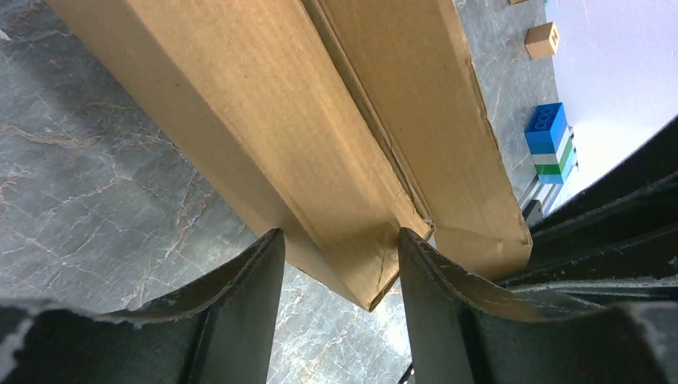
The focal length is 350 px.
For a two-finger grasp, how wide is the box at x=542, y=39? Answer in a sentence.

It measures about 46 mm.

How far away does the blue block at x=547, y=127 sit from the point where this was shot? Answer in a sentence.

Its depth is about 453 mm.

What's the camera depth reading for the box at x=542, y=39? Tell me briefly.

Roughly 443 mm.

